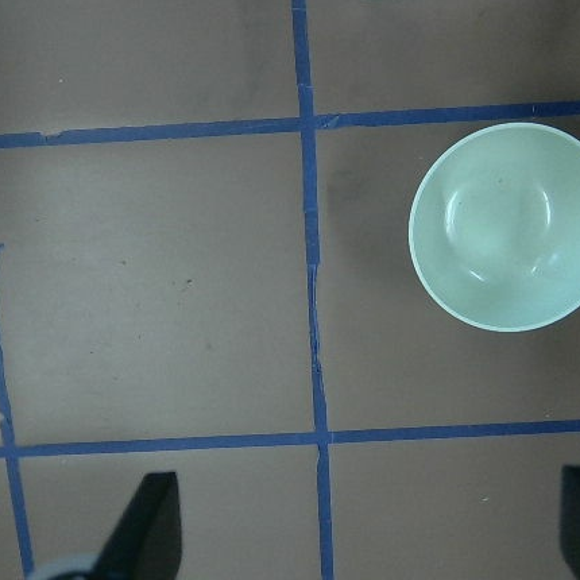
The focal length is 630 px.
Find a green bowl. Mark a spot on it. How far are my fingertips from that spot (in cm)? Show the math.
Where the fingertips would meet: at (365, 482), depth ≈ 16.0 cm
Green bowl: at (515, 209), depth ≈ 45.2 cm
Forward = object depth - fingertip depth = 45.2 - 16.0 = 29.2 cm
Right of the fingertips ≈ 12.9 cm
Down from the fingertips ≈ -9.1 cm
Distance = sqrt(forward^2 + right^2 + down^2) = sqrt(29.2^2 + 12.9^2 + (-9.1)^2) = 33.2 cm
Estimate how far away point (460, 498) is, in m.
0.498
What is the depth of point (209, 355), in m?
0.479
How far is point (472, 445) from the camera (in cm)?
49.0
